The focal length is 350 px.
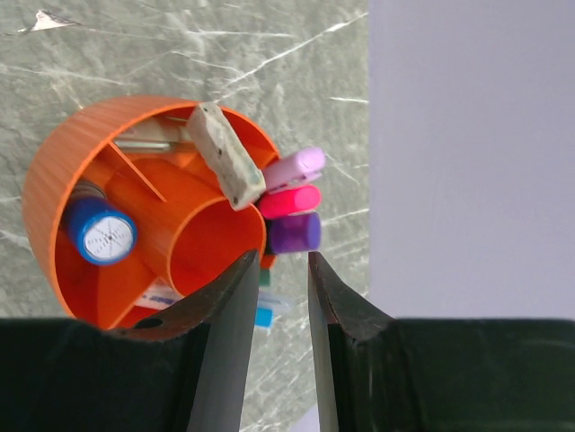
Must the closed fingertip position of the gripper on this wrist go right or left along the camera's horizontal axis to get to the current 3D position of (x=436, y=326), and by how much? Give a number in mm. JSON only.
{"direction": "right", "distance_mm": 19}

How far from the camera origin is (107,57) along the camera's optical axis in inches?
8.94

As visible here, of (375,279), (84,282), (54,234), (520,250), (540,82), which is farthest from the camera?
(375,279)

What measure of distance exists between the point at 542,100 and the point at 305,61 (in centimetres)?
20.6

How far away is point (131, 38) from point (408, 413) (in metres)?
0.270

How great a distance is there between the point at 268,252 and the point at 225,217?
49mm

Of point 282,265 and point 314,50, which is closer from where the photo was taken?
point 314,50

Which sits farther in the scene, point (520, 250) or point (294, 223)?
point (520, 250)

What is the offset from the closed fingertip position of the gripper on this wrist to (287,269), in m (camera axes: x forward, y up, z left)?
(0.276, -0.048, 0.002)

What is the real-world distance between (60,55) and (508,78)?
33.8 centimetres

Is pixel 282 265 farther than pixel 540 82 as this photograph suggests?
Yes

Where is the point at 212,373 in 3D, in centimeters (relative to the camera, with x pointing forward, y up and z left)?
(7.1, -3.2, 1.7)

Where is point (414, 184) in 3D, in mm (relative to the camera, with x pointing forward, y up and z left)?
(423, 36, -144)

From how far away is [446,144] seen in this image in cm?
37.0

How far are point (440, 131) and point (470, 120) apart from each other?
0.033m

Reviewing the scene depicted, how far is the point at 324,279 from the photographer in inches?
4.19

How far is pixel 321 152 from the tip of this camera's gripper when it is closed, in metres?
0.080

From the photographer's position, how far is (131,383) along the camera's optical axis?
4.4cm

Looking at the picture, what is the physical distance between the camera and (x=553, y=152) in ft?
0.984

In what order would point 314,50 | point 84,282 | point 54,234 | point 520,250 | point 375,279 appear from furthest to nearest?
point 375,279 → point 520,250 → point 314,50 → point 84,282 → point 54,234

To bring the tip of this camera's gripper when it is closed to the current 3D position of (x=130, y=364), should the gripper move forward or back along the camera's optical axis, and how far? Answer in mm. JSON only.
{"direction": "back", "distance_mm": 105}

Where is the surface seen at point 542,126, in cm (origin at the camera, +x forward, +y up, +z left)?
(29.8, 7.5, -21.1)

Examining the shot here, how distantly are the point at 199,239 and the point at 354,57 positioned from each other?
0.269 metres

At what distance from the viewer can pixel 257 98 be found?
31.3 centimetres

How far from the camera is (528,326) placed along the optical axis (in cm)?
3.3

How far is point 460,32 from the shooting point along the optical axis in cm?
31.4

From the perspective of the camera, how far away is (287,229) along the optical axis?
0.230 meters
